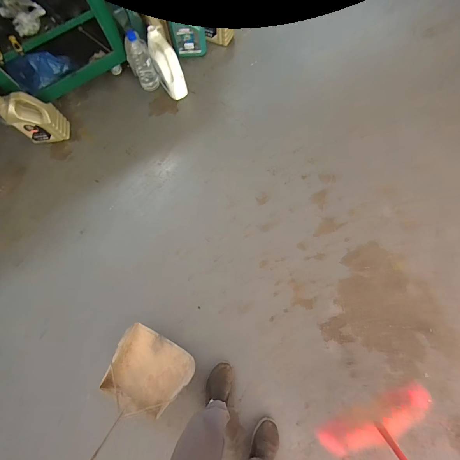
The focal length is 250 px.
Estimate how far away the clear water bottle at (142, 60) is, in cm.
133.8
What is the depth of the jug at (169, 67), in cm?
133.7
